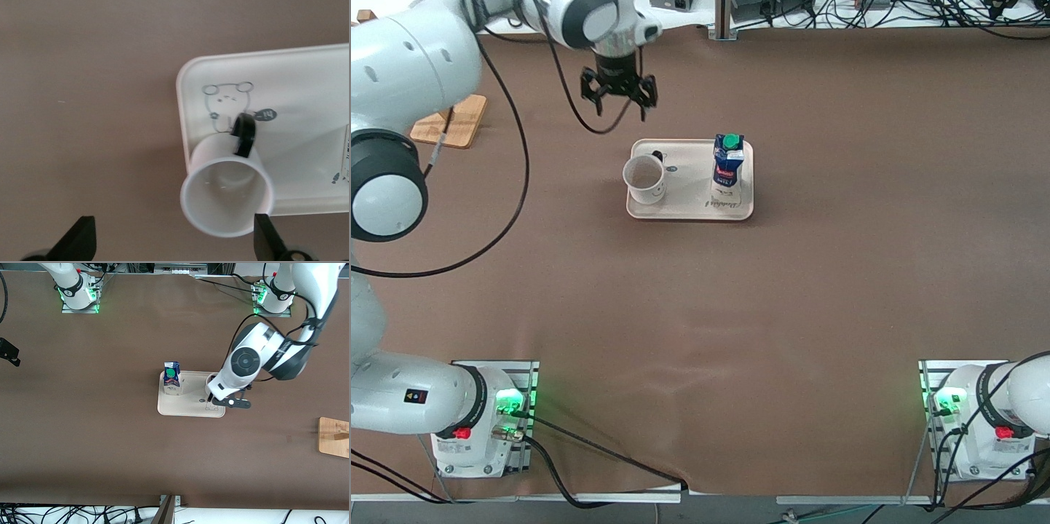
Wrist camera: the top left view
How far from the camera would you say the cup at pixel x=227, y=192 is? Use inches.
14 in

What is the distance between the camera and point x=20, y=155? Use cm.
39 cm

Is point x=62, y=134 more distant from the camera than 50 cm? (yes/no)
no

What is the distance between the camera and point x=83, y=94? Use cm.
35 cm

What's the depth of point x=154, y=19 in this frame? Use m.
0.30 m

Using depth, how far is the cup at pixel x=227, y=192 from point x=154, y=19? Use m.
0.24 m

